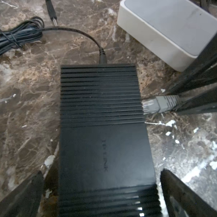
**Does the direction the gripper faces take it within 0.56 inches of the switch at (104, 131)? True or false?**
False

**Depth reading at the switch at (104, 131)? In inches, please. Tell me briefly.**
Around 3.6 inches.

